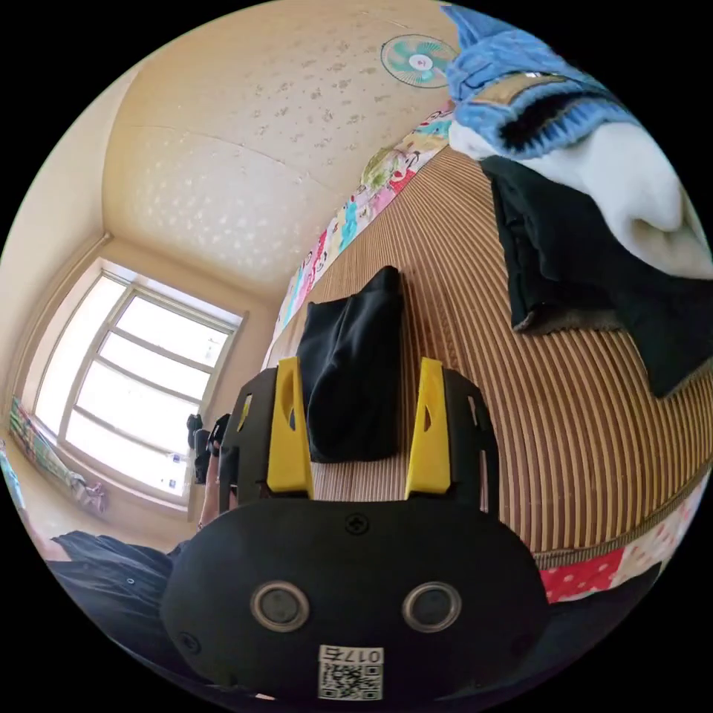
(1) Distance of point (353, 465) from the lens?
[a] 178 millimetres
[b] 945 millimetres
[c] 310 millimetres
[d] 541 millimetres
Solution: c
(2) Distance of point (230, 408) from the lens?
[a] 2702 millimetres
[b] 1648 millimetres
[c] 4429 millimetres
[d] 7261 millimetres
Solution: b
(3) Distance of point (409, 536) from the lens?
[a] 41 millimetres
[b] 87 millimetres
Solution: a
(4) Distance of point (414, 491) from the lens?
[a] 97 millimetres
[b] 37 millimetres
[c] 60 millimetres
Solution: c
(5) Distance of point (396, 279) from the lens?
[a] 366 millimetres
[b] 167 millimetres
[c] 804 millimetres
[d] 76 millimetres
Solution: a
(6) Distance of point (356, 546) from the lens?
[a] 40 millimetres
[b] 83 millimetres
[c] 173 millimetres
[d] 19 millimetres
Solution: a
